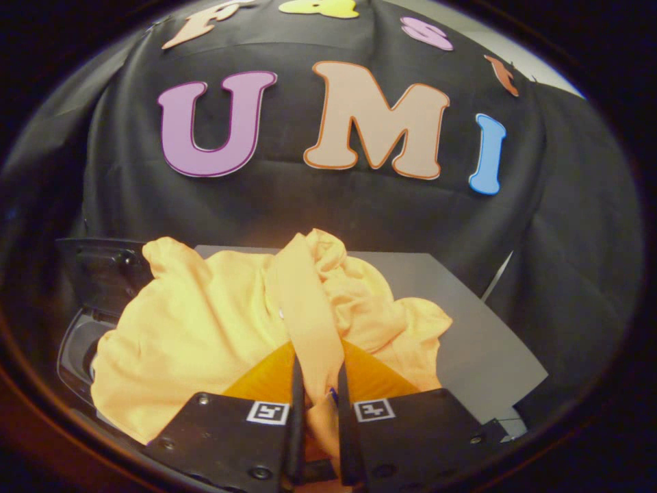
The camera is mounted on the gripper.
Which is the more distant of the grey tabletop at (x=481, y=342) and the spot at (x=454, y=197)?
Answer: The spot at (x=454, y=197)
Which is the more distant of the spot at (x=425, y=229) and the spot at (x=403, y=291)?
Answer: The spot at (x=425, y=229)
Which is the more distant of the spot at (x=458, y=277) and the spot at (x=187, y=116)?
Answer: The spot at (x=458, y=277)
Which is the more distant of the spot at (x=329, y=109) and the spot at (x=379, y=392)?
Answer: The spot at (x=329, y=109)
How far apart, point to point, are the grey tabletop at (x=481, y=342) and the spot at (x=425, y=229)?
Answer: 42.1 centimetres
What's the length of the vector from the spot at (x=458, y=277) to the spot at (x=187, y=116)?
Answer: 91.7 centimetres
